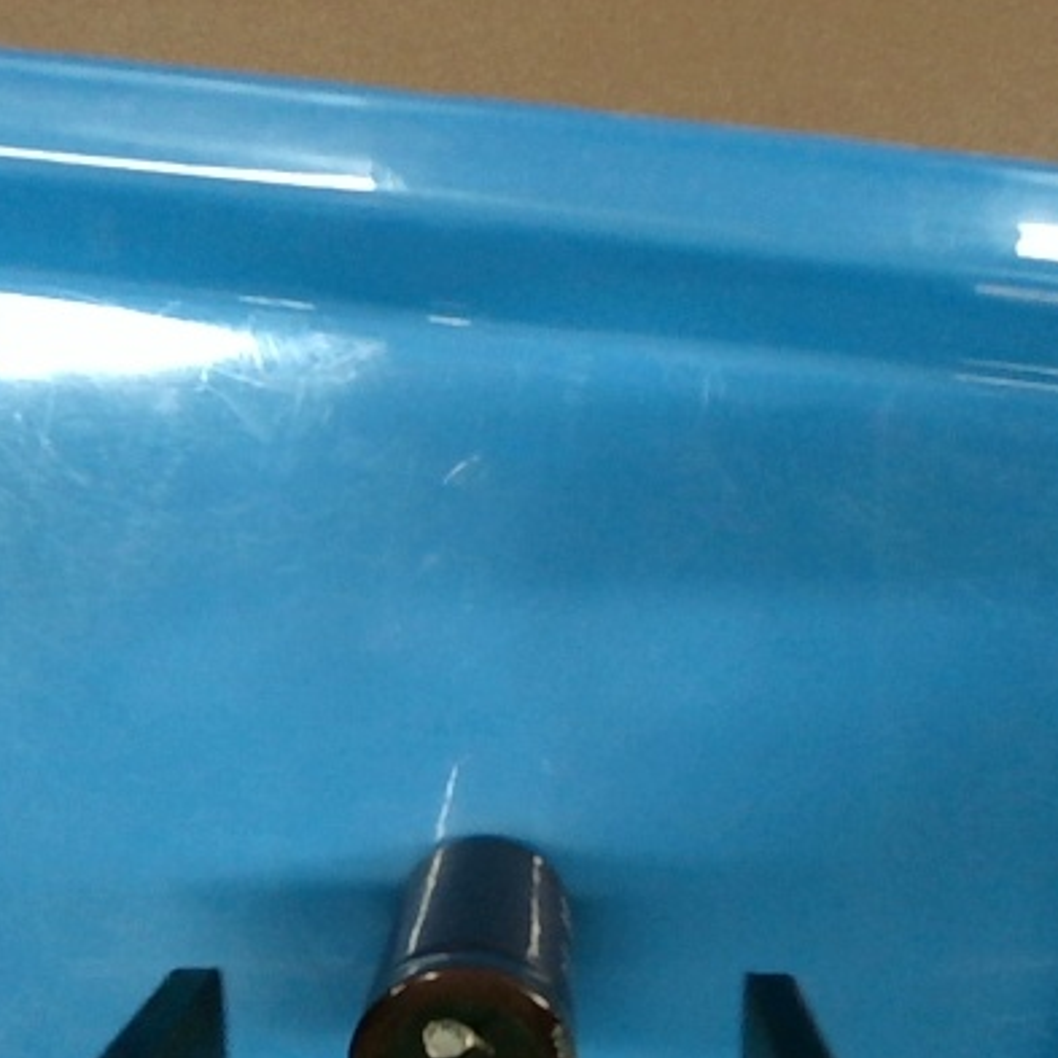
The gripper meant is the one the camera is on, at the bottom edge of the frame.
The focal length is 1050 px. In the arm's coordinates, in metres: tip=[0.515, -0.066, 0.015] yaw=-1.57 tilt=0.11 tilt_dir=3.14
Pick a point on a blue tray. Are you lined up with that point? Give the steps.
Blue tray: pixel (230, 491)
Spot straight below the gripper: (481, 1046)
Error right in the picture: about -0.038 m
Error up in the picture: about 0.086 m
Picture right, in the arm's axes = (cos(yaw), sin(yaw)) = (cos(-1.57), sin(-1.57)) = (0.001, -1.000)
Picture up, in the arm's axes = (-sin(yaw), cos(yaw)) = (1.000, 0.001)
Move = error right * picture right + error up * picture up = -0.038 * (0.001, -1.000) + 0.086 * (1.000, 0.001) = (0.086, 0.038) m
Goal = tip + move = (0.515, -0.066) + (0.086, 0.038) = (0.601, -0.028) m
Distance to move = sqrt(0.086^2 + 0.038^2) = 0.094 m
Lined up (within 0.02 m)? 0.094 >= 0.02, so no
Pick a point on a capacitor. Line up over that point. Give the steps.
Capacitor: pixel (464, 1043)
Spot straight below the gripper: (481, 1046)
Error right in the picture: about 0.000 m
Error up in the picture: about 0.017 m
Picture right, in the arm's axes = (cos(yaw), sin(yaw)) = (cos(-1.57), sin(-1.57)) = (0.001, -1.000)
Picture up, in the arm's axes = (-sin(yaw), cos(yaw)) = (1.000, 0.001)
Move = error right * picture right + error up * picture up = 0.000 * (0.001, -1.000) + 0.017 * (1.000, 0.001) = (0.017, 0.000) m
Goal = tip + move = (0.515, -0.066) + (0.017, 0.000) = (0.532, -0.066) m
Distance to move = sqrt(0.017^2 + 0.000^2) = 0.017 m
Lined up before moving (within 0.02 m)? 0.017 < 0.02, so yes
